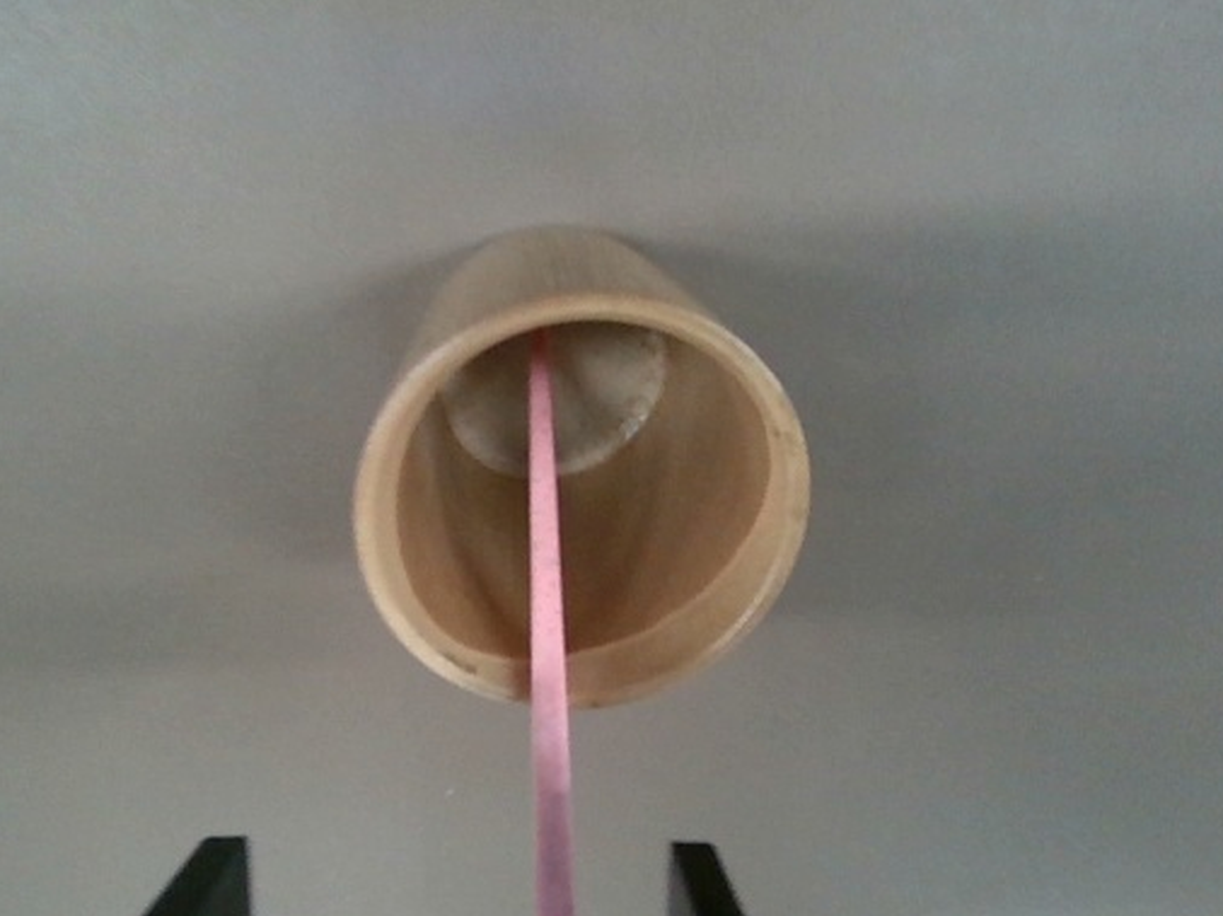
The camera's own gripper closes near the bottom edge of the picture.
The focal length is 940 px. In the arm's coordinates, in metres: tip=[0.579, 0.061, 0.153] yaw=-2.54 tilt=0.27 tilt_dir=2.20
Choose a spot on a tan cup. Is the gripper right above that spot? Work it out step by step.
Tan cup: at (680, 441)
Where the gripper would land: (486, 543)
Error right in the picture ≈ 0.053 m
Error up in the picture ≈ 0.049 m
Picture right, in the arm's axes = (cos(yaw), sin(yaw)) = (cos(-2.54), sin(-2.54)) = (-0.824, -0.566)
Picture up, in the arm's axes = (-sin(yaw), cos(yaw)) = (0.566, -0.824)
Move = error right × picture right + error up × picture up = 0.053 × (-0.824, -0.566) + 0.049 × (0.566, -0.824) = (-0.016, -0.070) m
New position = tip + move = (0.579, 0.061) + (-0.016, -0.070) = (0.563, -0.009) m
Length of the move = √((-0.016)² + (-0.070)²) = 0.072 m
Lined up (within 0.02 m)? 0.072 ≥ 0.02, so no
